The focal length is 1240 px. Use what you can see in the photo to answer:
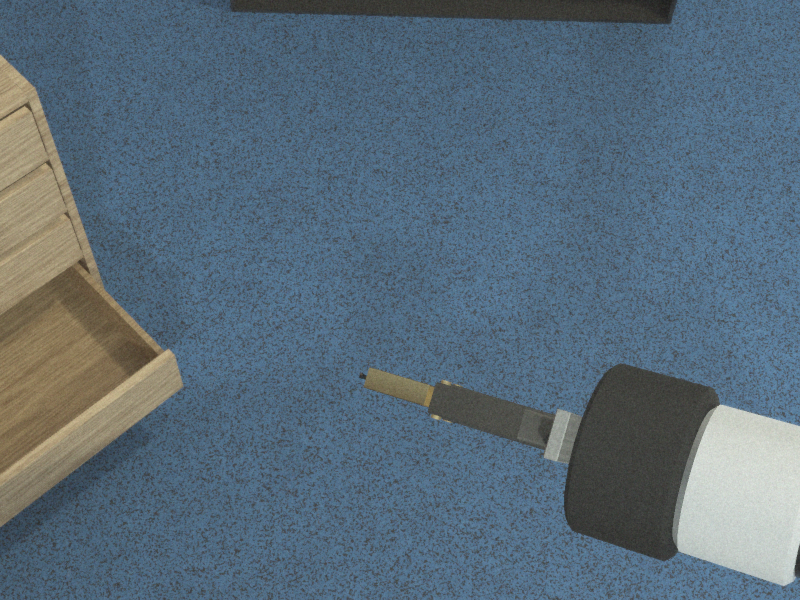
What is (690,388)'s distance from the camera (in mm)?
513

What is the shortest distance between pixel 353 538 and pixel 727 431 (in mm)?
1070

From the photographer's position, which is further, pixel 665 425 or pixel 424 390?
pixel 424 390

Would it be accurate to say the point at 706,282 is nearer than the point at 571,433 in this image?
No

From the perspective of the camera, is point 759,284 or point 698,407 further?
point 759,284

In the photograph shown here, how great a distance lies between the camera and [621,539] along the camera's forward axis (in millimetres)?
511

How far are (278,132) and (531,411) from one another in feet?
4.619

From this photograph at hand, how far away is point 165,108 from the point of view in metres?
1.884

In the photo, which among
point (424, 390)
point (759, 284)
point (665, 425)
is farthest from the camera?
point (759, 284)

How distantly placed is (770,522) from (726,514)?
0.055 feet

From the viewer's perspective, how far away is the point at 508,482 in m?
1.566

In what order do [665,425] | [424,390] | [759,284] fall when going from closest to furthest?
[665,425] < [424,390] < [759,284]

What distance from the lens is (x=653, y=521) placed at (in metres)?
0.495

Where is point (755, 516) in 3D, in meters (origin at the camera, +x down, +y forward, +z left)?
(0.084, 0.481, -0.138)

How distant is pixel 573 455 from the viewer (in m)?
0.506

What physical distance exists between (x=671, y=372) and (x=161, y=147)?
80.8cm

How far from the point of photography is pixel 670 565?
4.957ft

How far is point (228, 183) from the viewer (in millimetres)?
1810

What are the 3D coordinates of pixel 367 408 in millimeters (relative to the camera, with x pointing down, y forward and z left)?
(141, 1618, 42)

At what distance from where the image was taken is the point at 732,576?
1.505 metres

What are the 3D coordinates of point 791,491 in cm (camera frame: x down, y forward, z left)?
(7.4, 47.7, -15.0)

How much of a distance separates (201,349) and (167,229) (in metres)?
0.206
